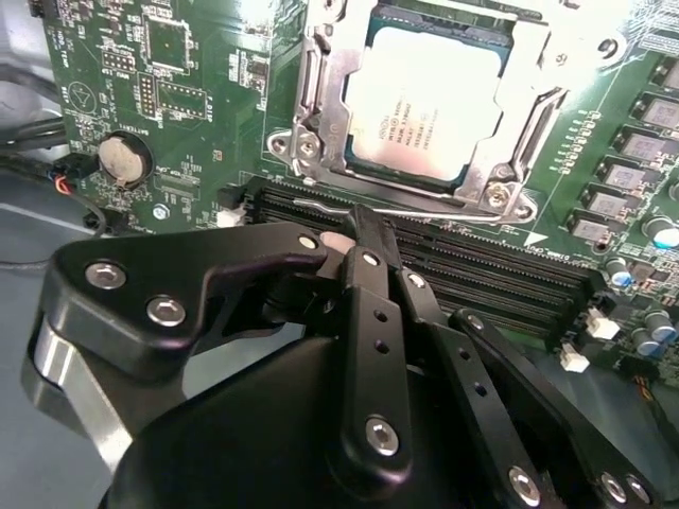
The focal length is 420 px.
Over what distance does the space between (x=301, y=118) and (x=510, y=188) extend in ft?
0.25

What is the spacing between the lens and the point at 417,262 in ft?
0.57

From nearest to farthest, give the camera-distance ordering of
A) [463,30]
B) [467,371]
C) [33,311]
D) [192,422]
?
1. [192,422]
2. [467,371]
3. [463,30]
4. [33,311]

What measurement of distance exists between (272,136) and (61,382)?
11.3cm

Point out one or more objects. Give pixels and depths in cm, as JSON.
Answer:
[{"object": "metal-framed socket", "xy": [319, 118], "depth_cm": 14.6}, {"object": "coin battery", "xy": [123, 158], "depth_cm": 17.5}, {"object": "cpu", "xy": [424, 104], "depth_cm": 13.4}]

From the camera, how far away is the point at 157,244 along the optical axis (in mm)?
83

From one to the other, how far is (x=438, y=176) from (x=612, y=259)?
0.247ft

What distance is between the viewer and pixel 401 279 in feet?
0.40

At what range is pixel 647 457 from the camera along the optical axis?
15.5cm

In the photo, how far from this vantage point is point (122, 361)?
66 millimetres

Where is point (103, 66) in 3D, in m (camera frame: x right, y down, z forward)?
(-0.090, -0.072, 0.160)

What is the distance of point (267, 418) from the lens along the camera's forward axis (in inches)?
2.60

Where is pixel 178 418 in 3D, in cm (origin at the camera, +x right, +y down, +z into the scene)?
(-2.3, 2.4, 6.0)

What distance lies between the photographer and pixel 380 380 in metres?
0.07

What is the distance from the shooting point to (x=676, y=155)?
133 mm

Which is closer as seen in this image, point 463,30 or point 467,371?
point 467,371

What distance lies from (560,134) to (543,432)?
95mm
